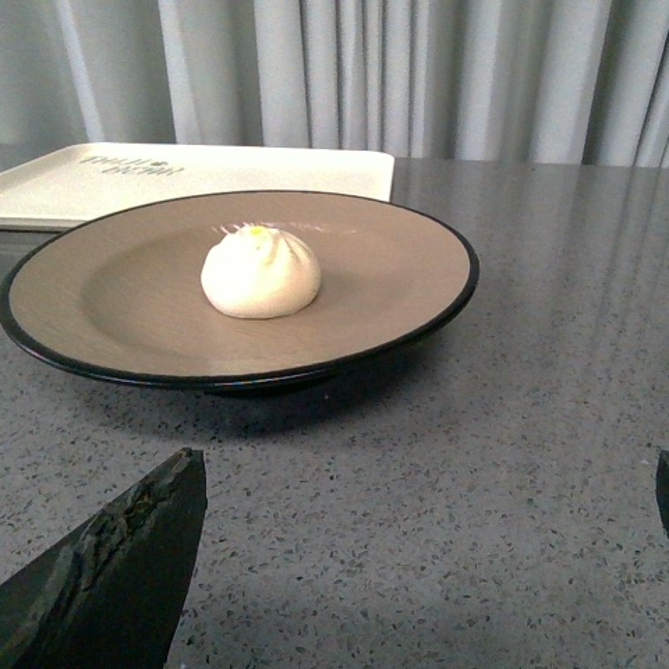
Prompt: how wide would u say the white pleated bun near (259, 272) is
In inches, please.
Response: The white pleated bun near (259, 272): about 2 in.

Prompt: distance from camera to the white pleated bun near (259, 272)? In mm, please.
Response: Roughly 258 mm.

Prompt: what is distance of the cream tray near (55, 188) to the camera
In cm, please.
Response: Somewhere near 55 cm.

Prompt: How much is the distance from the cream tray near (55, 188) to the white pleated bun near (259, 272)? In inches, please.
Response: Just about 16 in.

